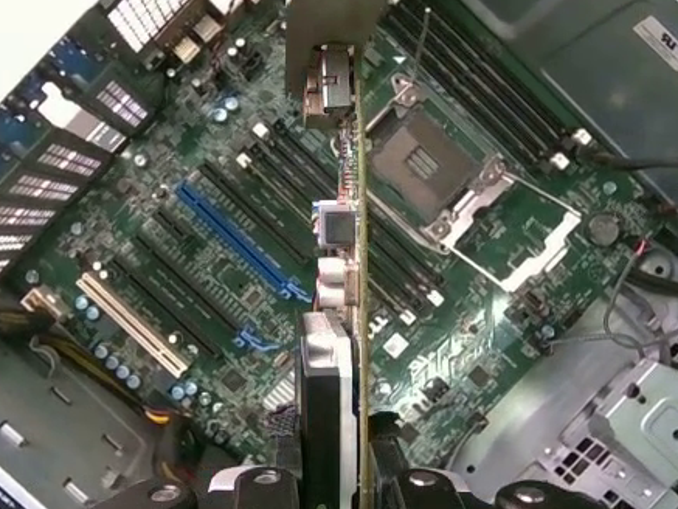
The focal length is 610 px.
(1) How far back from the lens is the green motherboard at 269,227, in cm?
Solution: Around 37.7 cm
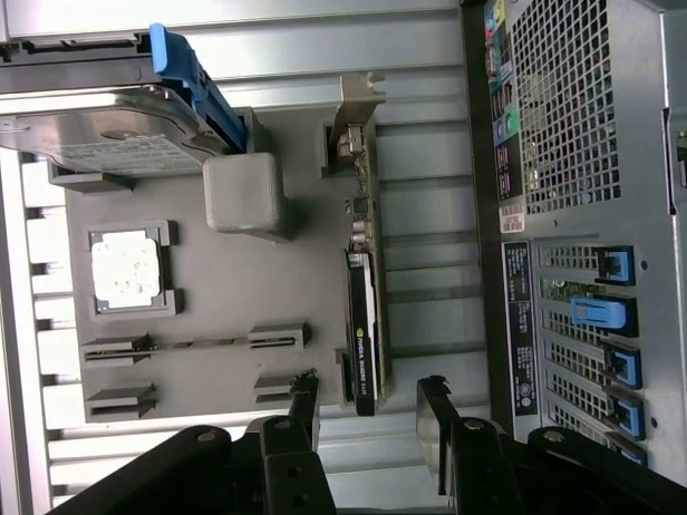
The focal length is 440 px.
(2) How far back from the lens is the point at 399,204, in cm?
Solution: Around 31.3 cm
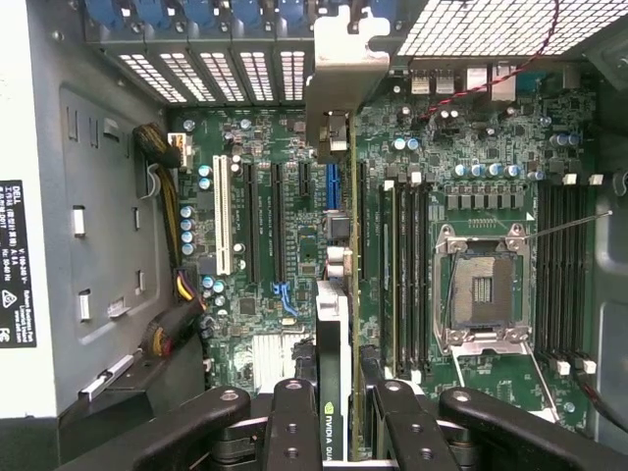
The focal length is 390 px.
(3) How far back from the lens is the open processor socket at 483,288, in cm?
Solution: Around 30.0 cm
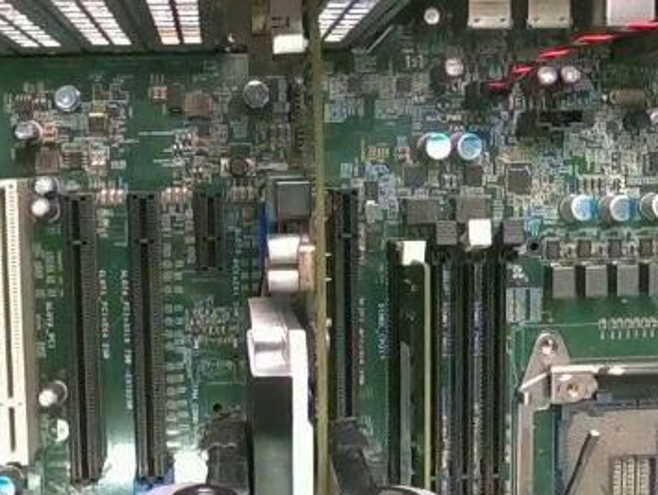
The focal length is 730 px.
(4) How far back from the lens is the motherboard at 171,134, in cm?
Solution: Around 22.2 cm
